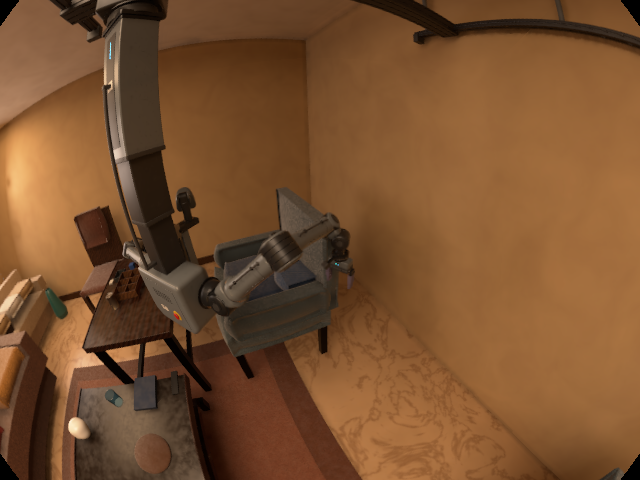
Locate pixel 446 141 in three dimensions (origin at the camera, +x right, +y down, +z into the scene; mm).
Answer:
(796, -620, 1218)

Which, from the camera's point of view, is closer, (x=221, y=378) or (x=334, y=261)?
(x=334, y=261)

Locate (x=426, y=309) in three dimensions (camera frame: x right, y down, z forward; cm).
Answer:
(89.2, 58.2, 174.3)

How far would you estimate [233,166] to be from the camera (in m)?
2.73

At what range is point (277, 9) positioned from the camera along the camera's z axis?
137.5 centimetres

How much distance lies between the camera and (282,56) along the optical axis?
2307 millimetres

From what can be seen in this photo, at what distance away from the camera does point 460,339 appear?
1.43 meters

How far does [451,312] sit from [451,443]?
102.9cm

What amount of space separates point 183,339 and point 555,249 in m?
2.98

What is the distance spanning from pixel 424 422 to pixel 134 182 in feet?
6.98

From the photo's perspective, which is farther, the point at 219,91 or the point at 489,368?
the point at 219,91

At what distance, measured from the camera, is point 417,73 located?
120.1cm

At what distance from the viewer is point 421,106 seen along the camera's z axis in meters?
1.29

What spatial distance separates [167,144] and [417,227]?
284.5cm

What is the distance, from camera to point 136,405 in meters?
0.84

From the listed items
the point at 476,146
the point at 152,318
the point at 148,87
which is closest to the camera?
the point at 148,87

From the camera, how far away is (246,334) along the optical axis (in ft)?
4.31

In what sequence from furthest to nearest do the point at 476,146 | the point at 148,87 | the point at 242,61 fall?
1. the point at 242,61
2. the point at 476,146
3. the point at 148,87

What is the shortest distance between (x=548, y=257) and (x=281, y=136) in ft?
9.94

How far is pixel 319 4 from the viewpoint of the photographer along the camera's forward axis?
4.362 feet

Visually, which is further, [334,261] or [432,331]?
[432,331]

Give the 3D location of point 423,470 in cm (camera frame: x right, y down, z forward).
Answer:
(68.5, 152.6, 87.2)

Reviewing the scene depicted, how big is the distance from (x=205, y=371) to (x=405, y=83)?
2792 mm
